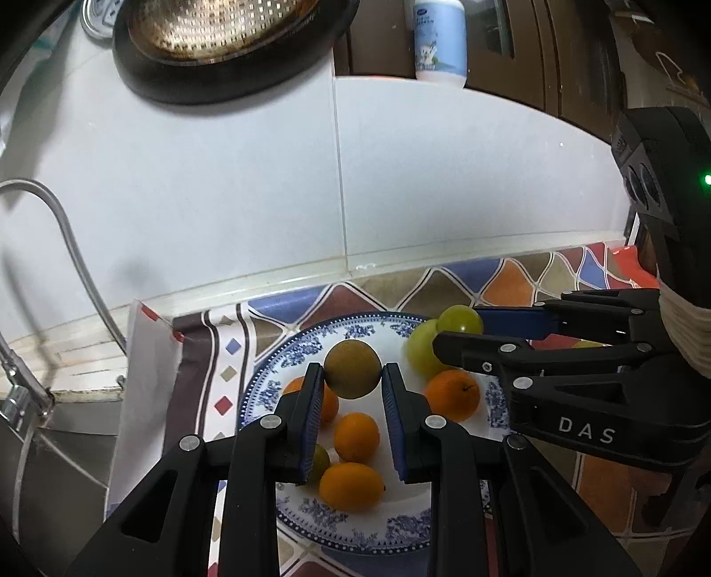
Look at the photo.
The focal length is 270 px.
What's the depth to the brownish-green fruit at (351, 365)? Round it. approx. 11 centimetres
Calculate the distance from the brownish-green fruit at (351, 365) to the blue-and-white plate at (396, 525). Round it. approx. 11 centimetres
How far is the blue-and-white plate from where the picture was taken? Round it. approx. 12 centimetres
